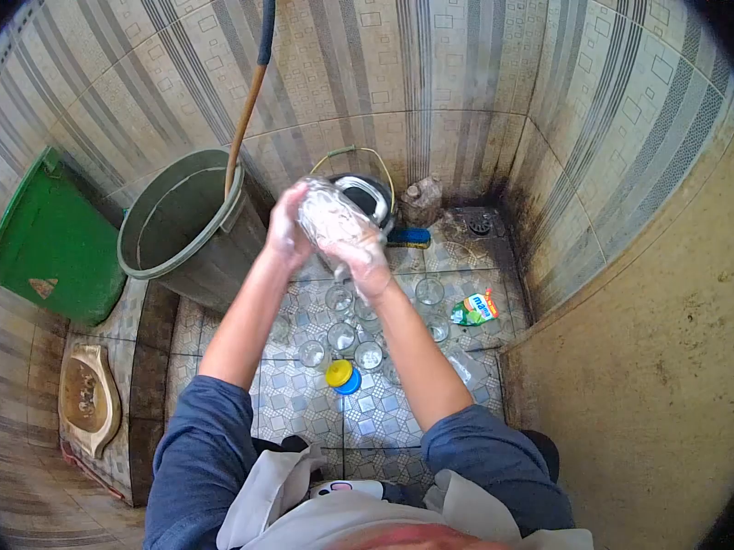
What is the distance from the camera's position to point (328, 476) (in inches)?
23.73

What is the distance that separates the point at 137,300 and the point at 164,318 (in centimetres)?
14.0

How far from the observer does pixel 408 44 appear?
0.446 metres

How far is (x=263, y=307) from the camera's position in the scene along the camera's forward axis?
13.55 inches

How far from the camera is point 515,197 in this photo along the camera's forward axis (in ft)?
2.576

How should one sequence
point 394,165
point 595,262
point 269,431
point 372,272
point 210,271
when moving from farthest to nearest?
1. point 394,165
2. point 269,431
3. point 210,271
4. point 595,262
5. point 372,272

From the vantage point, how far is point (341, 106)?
59.8 centimetres

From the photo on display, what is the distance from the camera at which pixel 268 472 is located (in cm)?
19.8

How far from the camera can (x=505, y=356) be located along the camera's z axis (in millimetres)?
619

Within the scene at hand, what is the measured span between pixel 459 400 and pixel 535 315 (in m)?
0.533

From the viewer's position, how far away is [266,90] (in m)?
0.532

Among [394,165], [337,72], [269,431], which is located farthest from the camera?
[394,165]

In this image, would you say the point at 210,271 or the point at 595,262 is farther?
the point at 210,271

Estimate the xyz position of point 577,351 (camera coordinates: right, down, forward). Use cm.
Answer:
(32.0, 11.1, 32.6)

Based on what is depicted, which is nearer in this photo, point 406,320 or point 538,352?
point 406,320

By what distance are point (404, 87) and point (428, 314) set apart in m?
0.579

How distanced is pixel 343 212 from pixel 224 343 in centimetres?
22.6

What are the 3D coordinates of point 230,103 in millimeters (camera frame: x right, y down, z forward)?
(-330, -429, 542)

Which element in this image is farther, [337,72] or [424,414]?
[337,72]

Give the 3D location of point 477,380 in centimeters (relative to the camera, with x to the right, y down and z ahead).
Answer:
(30.0, 28.1, 68.4)

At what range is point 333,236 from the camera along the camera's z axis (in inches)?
12.55

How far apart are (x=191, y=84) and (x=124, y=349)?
0.824m

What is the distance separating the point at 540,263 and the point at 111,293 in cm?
134.0
